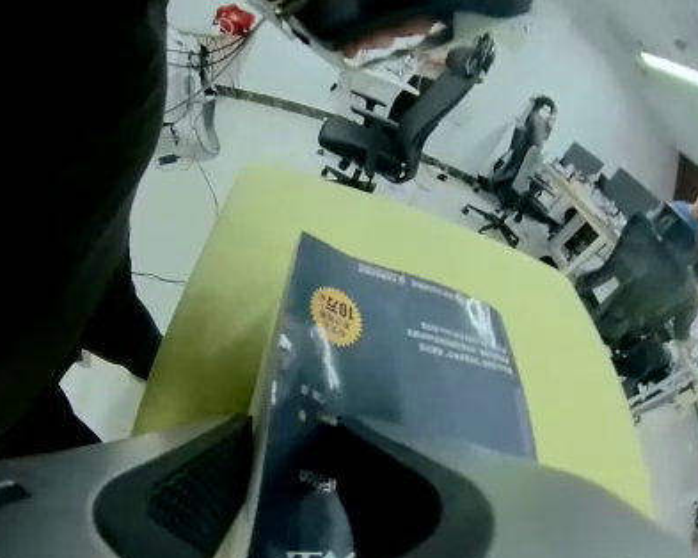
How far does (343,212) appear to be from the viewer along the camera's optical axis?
0.303 meters

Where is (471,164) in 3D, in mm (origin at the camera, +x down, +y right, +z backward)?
(-1469, 1621, -3315)

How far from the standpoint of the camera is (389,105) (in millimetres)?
2353

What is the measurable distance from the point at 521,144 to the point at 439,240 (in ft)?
7.866

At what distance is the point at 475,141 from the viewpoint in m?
3.073

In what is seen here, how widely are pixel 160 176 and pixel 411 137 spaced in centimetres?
148.5

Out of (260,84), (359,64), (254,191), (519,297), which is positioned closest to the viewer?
(359,64)

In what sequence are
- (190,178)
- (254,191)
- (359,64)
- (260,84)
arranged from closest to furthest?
(359,64) → (254,191) → (190,178) → (260,84)

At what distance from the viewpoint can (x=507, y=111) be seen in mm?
2767

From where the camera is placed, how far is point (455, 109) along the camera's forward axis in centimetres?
278.4

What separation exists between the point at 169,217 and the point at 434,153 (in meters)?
3.094

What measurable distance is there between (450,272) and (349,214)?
5.37 inches

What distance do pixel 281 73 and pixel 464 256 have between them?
10.797 ft

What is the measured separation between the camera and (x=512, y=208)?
2.351 metres

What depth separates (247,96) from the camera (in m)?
2.675

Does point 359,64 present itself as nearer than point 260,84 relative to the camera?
Yes

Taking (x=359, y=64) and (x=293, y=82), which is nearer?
(x=359, y=64)

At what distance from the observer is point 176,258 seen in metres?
1.073

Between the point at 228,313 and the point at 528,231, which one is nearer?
the point at 228,313

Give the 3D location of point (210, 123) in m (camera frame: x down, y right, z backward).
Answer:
(-1.074, -0.891, -1.509)

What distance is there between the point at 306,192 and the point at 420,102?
1.626m

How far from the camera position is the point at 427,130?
1.296m

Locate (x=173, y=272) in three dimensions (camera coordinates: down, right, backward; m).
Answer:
(-0.034, -0.779, -1.029)
